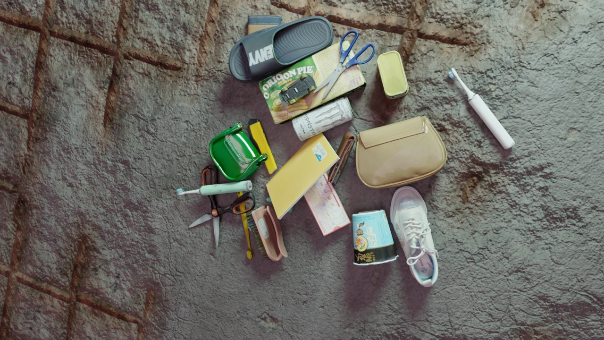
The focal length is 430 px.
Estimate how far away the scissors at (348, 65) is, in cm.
98.8
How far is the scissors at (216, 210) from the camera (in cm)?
116.0
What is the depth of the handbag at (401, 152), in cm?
100.4
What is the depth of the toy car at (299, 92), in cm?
100.5
